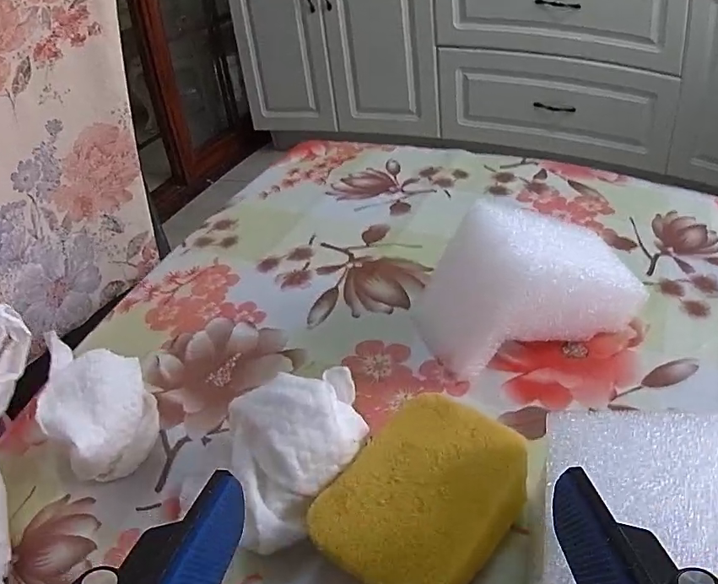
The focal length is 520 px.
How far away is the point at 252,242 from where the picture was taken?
32.7 centimetres

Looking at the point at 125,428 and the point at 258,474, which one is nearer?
the point at 258,474

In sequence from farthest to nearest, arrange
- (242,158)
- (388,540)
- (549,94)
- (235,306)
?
(242,158) > (549,94) > (235,306) > (388,540)

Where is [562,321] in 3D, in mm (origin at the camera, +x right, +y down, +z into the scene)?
(84, 11, 204)

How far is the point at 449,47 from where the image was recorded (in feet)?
4.773

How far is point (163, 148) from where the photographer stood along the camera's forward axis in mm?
1892

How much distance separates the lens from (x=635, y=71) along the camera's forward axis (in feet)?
4.047

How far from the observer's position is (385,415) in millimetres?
208

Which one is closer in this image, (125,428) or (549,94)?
(125,428)

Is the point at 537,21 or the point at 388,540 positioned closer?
the point at 388,540

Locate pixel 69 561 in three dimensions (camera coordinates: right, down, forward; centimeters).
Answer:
(-12.3, 10.6, 16.9)

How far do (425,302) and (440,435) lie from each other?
0.089m

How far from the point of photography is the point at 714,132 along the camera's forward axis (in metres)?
1.211

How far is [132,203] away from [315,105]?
1297 mm

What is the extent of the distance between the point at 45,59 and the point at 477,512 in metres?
0.606

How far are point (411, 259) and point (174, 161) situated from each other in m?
1.810

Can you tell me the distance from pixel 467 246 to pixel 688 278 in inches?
5.62

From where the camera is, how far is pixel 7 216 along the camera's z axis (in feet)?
1.547

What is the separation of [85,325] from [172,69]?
4.679ft

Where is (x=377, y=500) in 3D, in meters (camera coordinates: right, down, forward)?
(0.005, 0.062, 0.147)

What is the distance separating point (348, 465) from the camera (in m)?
0.161

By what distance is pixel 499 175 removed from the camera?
35.8cm

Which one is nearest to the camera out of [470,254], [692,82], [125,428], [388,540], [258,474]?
[388,540]
